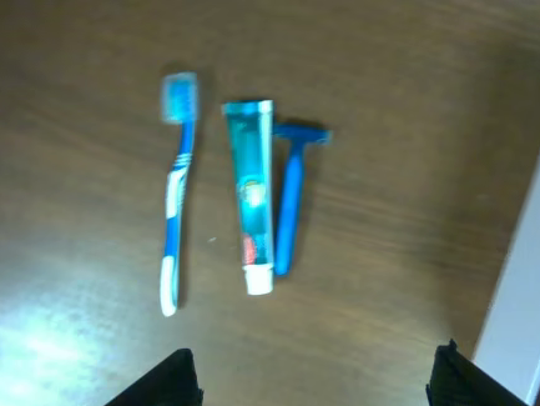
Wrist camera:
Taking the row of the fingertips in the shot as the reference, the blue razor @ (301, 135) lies above it.
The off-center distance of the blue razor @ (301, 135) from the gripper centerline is 1.2cm left.
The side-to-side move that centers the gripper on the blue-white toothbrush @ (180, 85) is 10.4cm left.
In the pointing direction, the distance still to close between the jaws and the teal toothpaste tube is 24.1cm.
